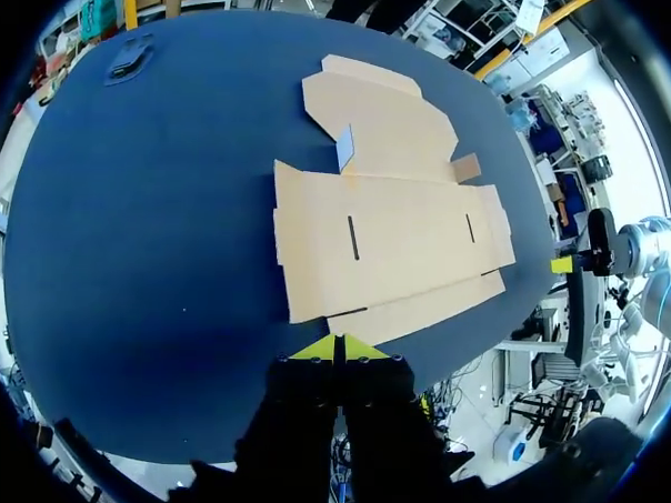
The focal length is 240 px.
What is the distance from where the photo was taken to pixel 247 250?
0.623 feet

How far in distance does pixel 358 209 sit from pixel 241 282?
132 millimetres

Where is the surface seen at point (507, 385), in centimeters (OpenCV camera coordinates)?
(133.0, 105.9, 123.7)

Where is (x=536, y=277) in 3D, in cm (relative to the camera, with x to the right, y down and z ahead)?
(44.1, 5.8, 37.5)

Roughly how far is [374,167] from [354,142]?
0.121 feet

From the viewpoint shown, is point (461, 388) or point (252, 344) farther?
point (461, 388)

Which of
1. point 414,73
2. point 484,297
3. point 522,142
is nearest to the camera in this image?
point 484,297

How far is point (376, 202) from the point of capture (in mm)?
243

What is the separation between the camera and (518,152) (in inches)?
18.55

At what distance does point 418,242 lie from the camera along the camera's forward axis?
25.5 cm

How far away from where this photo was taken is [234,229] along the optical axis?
0.189 m

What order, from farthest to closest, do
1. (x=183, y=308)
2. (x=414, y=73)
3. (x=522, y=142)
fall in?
(x=522, y=142), (x=414, y=73), (x=183, y=308)

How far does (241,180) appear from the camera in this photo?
0.198 metres

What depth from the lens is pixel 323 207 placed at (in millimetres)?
220

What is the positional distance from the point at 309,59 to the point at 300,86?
7.7 centimetres

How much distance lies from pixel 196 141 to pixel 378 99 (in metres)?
0.248

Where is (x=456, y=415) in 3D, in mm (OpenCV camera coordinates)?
(803, 1115, 1138)

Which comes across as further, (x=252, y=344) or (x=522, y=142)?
(x=522, y=142)

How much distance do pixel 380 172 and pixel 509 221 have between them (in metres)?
0.299

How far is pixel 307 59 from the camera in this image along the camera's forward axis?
0.259m

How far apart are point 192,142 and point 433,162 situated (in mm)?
303

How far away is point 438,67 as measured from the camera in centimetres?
40.8
